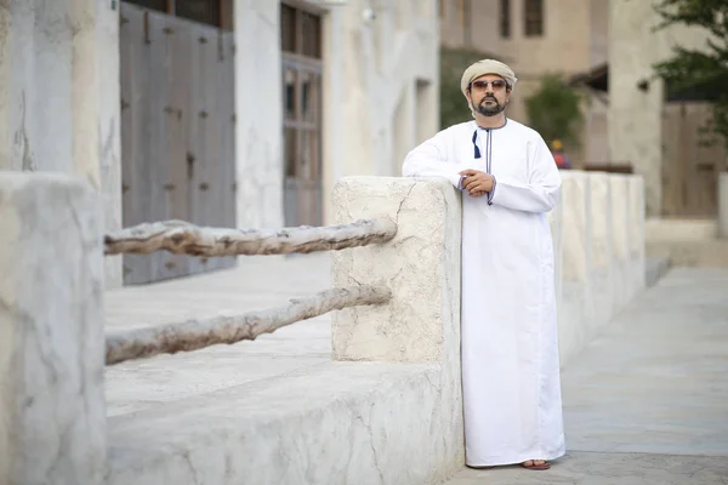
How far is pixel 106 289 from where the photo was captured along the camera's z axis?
11070mm

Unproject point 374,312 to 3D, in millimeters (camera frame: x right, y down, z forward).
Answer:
(39, 265, 5609)

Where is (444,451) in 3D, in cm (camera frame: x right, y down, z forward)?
(31, 80, 567)

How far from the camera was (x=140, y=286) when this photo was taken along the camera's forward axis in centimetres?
1174

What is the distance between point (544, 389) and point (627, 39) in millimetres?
22764

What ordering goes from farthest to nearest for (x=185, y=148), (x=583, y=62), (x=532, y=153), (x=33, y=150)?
(x=583, y=62)
(x=185, y=148)
(x=33, y=150)
(x=532, y=153)

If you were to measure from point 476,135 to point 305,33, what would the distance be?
11.2 m

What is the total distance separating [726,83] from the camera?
20.5 metres

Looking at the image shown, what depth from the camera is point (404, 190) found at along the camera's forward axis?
5.60 m

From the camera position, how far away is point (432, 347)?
5.56 meters

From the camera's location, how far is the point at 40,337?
10.7 feet

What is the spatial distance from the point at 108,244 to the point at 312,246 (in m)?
1.42

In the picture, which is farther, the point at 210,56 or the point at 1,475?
the point at 210,56

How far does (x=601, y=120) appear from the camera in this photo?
46.1 meters

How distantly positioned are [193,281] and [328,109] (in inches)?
220

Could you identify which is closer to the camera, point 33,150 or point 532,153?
point 532,153

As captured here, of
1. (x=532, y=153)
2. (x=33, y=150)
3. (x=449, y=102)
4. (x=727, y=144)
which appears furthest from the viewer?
(x=449, y=102)

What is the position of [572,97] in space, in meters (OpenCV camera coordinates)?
(6.09, -4.24, 43.28)

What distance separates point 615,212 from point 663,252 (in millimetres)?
7203

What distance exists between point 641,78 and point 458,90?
42.8ft

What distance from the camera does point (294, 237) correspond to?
4820mm

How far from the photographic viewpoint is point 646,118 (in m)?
27.7

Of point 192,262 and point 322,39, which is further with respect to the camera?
point 322,39
